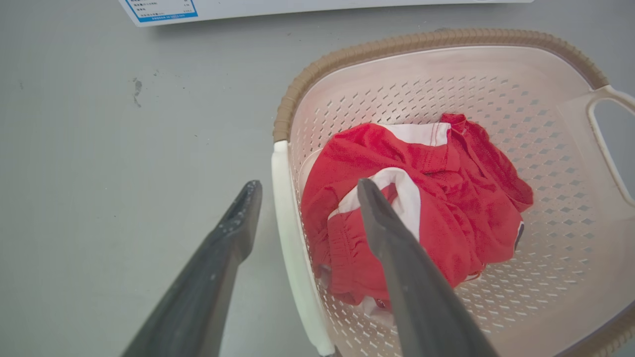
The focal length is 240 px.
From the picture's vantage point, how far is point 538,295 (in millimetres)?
206

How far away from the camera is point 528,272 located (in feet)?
0.757

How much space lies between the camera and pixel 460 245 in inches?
8.20

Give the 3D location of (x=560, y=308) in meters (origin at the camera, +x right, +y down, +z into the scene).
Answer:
(0.202, 0.114, 0.187)

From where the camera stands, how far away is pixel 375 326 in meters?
0.214

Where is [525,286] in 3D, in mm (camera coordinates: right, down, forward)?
(198, 110, 219)

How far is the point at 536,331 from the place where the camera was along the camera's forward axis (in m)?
0.175

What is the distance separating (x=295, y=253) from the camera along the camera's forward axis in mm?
131

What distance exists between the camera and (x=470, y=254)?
0.700 ft

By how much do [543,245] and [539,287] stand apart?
51mm

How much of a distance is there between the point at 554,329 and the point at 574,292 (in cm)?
5.1

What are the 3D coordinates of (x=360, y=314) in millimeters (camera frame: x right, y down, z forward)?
(42, 136, 227)

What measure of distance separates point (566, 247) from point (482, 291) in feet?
0.299

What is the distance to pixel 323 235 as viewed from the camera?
240 millimetres

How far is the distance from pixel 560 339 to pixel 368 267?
0.143m

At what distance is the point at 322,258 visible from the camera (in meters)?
0.236

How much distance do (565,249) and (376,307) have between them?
192 mm
